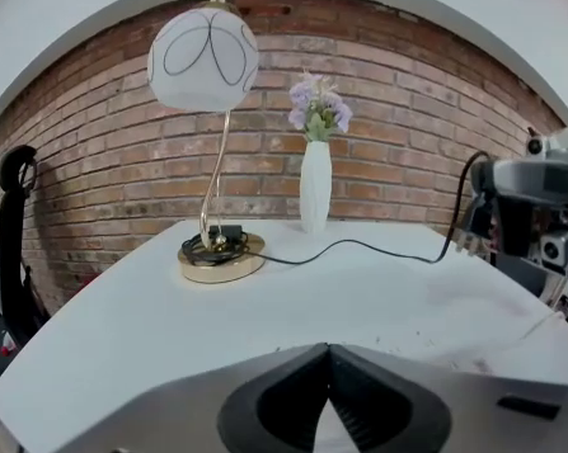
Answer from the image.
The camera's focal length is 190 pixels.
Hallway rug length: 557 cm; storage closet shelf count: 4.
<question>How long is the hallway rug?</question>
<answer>The hallway rug is 557 cm long.</answer>
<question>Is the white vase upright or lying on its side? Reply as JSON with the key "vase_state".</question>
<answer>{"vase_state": "upright"}</answer>
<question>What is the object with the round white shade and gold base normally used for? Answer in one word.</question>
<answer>Lighting</answer>
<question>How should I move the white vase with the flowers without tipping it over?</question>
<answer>Grip the vase gently around its body and keep it upright as you lift it.</answer>
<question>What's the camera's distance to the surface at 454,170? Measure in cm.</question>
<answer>50.2</answer>
